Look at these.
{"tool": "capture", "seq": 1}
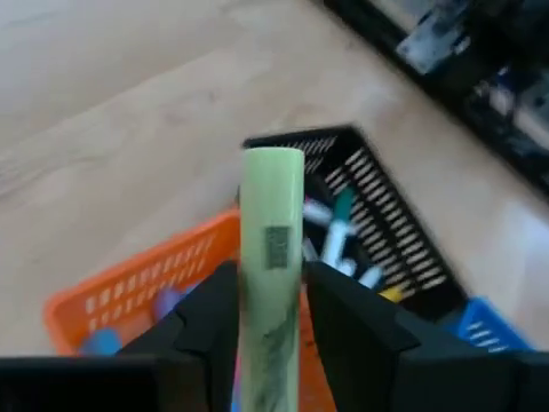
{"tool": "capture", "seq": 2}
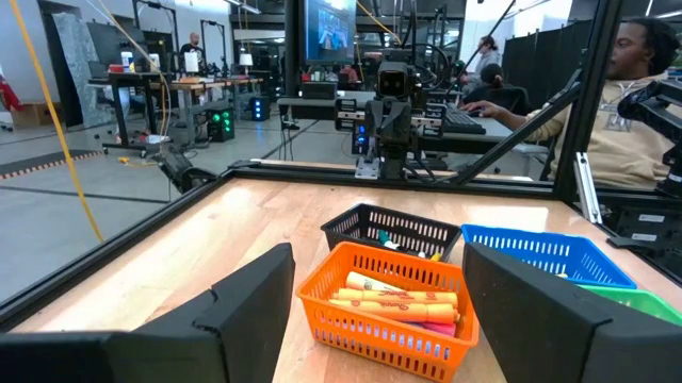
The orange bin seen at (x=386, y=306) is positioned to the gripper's right.
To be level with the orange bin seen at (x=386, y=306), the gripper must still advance 17.4 centimeters.
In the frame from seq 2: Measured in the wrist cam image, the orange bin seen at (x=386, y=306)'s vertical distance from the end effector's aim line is 15.5 centimeters down.
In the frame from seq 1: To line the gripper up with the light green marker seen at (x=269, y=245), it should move 0.1 centimeters to the left and 1.4 centimeters up.
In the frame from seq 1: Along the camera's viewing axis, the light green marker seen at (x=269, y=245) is 9.5 centimeters out.
